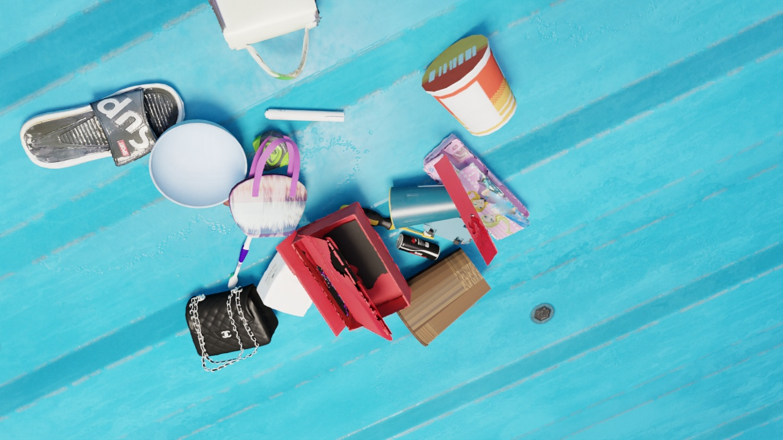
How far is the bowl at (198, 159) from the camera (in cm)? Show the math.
Opposite edges: (149, 164), (247, 164)
Actual size ~ 16.2 cm
Size in pixels = 247 - 149 = 98 px
Focal length ~ 560 px
Depth = focal length * actual size / size in pixels = 560 * 16.2 / 98 = 92.6 cm
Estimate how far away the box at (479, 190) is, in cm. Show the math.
Opposite edges: (435, 147), (518, 231)
Actual size ~ 21.8 cm
Size in pixels = sqrt((518 - 435)**2 + (231 - 147)**2) = 118 px
Depth = focal length * actual size / size in pixels = 560 * 21.8 / 118 = 103.5 cm
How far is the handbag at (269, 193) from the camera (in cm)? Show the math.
Opposite edges: (267, 138), (267, 236)
Actual size ~ 16.4 cm
Size in pixels = 236 - 138 = 98 px
Depth = focal length * actual size / size in pixels = 560 * 16.4 / 98 = 93.7 cm
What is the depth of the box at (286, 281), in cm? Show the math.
Opposite edges: (269, 264), (304, 313)
Actual size ~ 11.6 cm
Size in pixels = sqrt((304 - 269)**2 + (313 - 264)**2) = 60 px
Depth = focal length * actual size / size in pixels = 560 * 11.6 / 60 = 108.3 cm
